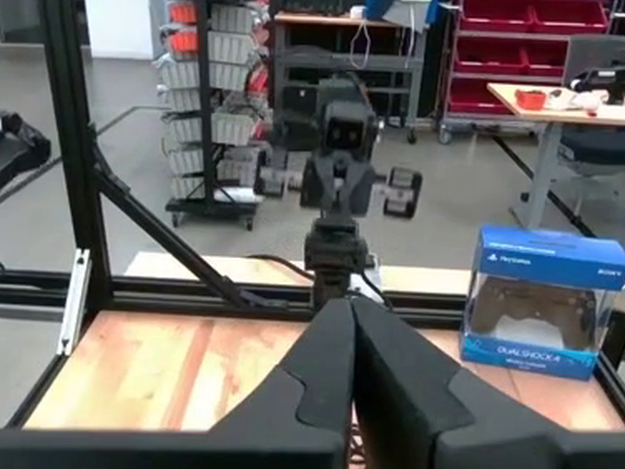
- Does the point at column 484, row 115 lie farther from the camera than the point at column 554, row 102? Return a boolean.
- true
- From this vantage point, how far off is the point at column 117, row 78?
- about 5.40 meters
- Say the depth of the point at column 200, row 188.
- about 2.95 meters
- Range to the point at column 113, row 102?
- about 4.82 meters
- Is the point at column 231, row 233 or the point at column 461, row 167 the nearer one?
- the point at column 231, row 233
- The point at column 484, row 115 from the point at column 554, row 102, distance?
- about 1.95 meters
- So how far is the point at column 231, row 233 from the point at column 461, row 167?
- about 1.90 meters
